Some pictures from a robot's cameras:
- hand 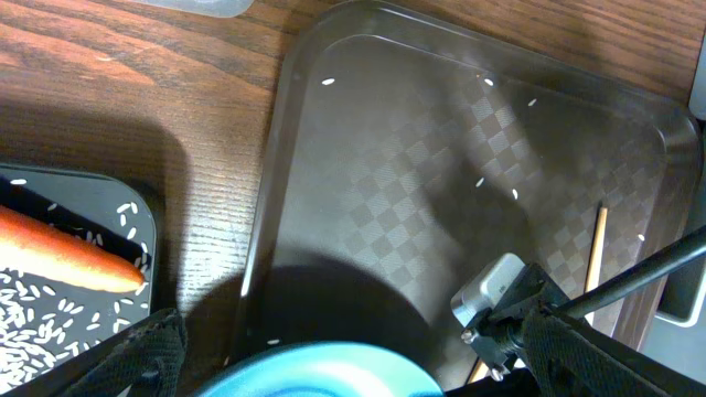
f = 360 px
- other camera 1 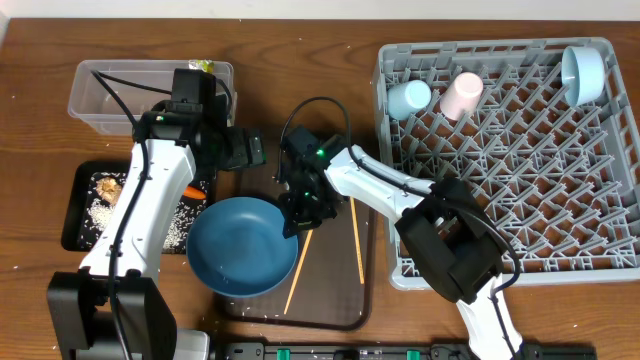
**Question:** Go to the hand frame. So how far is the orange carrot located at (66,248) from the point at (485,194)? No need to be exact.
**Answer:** 24 cm

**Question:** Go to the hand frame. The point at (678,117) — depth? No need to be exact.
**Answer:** 25 cm

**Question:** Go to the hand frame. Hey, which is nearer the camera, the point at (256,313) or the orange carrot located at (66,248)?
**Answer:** The orange carrot located at (66,248)

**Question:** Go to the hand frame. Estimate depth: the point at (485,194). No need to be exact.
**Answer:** 23 cm

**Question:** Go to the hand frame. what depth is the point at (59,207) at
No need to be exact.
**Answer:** 18 cm

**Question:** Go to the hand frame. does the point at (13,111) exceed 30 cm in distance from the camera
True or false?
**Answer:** False

